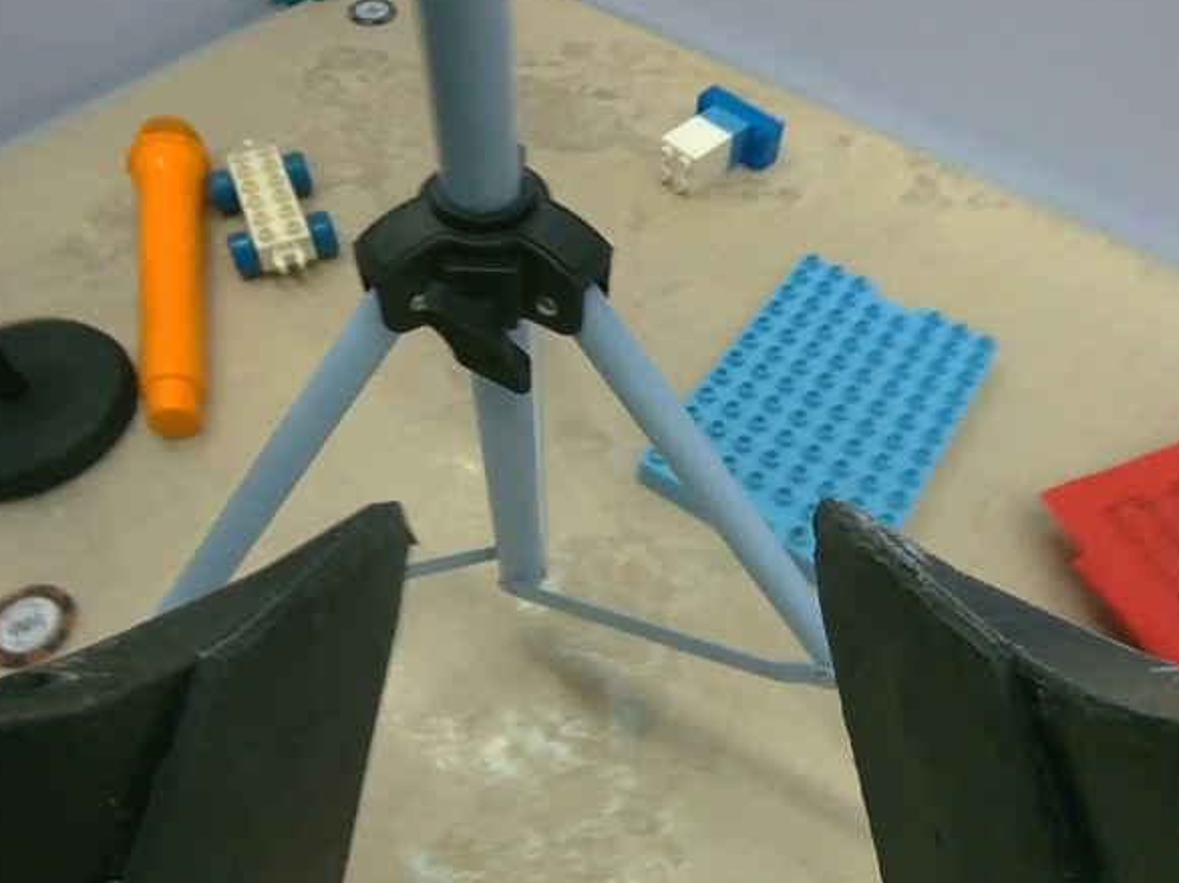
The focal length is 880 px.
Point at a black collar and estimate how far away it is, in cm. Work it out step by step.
Pixel: (479, 262)
Edge pixels: (430, 326), (550, 199)
Size in pixels = √((550 - 430)² + (326 - 199)²) = 175 px
Real size ≈ 4.3 cm
Distance = focal length · real size / size in pixels = 880 · 4.3 / 175 = 21.6 cm
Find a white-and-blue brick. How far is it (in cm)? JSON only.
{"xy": [721, 141], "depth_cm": 58.5}
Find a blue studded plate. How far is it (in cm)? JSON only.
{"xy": [829, 395], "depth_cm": 47.3}
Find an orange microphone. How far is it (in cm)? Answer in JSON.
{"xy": [167, 272], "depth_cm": 49.1}
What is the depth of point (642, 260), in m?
0.558
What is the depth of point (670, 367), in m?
0.506
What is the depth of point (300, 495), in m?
0.446
